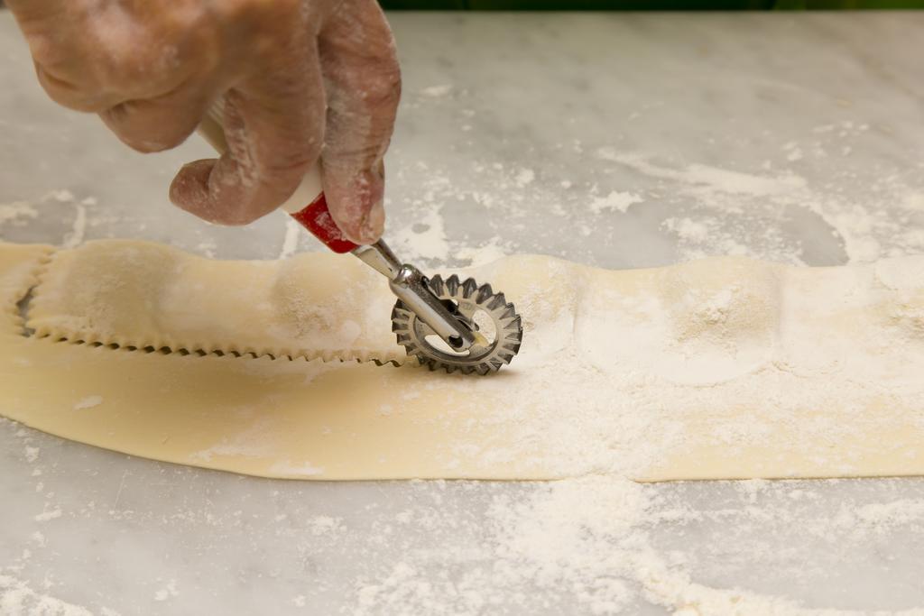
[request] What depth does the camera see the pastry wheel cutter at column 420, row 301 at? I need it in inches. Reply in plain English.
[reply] The estimated depth of the pastry wheel cutter at column 420, row 301 from the camera is 15.8 in.
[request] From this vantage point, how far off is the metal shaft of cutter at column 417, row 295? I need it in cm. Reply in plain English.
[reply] The metal shaft of cutter at column 417, row 295 is at a depth of 40.0 cm.
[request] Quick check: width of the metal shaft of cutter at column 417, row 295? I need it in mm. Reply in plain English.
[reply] Edge to edge, the metal shaft of cutter at column 417, row 295 spans 9 mm.
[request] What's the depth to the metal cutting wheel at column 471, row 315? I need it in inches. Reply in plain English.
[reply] The metal cutting wheel at column 471, row 315 appears at a camera distance of 16.4 in.
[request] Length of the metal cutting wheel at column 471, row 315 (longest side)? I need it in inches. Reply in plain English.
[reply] The longest measurement of the metal cutting wheel at column 471, row 315 is around 1.5 in.
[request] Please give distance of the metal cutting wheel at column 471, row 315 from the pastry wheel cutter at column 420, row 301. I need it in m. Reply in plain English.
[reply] Measured in 3D, the distance from the metal cutting wheel at column 471, row 315 to the pastry wheel cutter at column 420, row 301 is 0.023 m.
